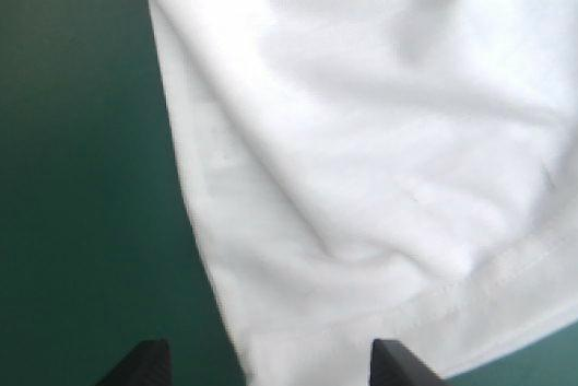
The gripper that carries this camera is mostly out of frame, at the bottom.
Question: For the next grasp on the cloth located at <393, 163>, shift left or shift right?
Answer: right

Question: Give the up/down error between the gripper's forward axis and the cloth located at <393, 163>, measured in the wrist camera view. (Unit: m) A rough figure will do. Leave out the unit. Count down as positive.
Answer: -0.04

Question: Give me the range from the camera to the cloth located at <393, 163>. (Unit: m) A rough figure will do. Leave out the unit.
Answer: 0.16

